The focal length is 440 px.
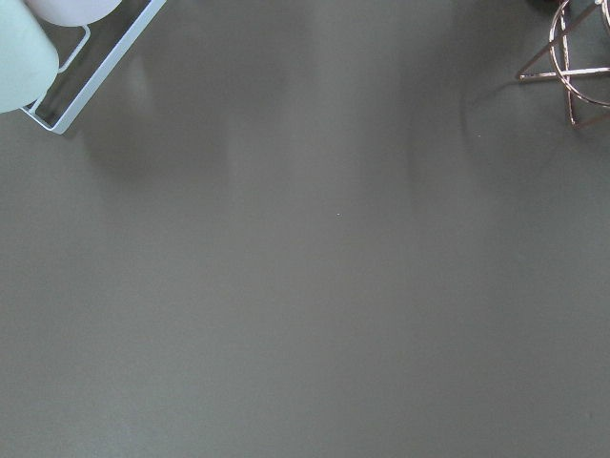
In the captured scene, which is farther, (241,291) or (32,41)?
(241,291)

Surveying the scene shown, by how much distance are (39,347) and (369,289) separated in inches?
11.24

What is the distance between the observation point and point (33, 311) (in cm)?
38.0

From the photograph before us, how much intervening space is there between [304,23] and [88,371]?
0.346 metres

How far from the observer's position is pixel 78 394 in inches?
14.80

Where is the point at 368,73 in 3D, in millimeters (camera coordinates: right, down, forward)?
(52, -130, 366)

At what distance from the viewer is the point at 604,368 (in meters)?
0.352

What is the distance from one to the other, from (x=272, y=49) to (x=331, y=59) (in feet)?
0.165

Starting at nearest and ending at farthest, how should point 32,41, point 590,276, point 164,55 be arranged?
point 32,41 < point 590,276 < point 164,55

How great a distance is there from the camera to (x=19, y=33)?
0.275 meters

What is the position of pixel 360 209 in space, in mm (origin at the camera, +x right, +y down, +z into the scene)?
(46, -18, 365)

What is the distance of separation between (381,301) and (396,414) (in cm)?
9.2

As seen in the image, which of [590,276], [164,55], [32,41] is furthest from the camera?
[164,55]

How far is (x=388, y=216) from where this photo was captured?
1.193ft

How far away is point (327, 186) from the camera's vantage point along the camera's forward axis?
367mm

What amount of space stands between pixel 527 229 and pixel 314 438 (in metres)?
0.243

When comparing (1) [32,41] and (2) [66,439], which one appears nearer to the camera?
(1) [32,41]

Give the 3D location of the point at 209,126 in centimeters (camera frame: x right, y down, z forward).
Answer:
(-8.1, -8.9, 37.4)

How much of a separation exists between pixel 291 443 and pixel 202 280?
0.153 meters

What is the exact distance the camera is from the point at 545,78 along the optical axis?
35.8 cm

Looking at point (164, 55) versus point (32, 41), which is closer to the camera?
point (32, 41)

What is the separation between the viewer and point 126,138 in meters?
0.378

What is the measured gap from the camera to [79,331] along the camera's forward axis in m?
0.377
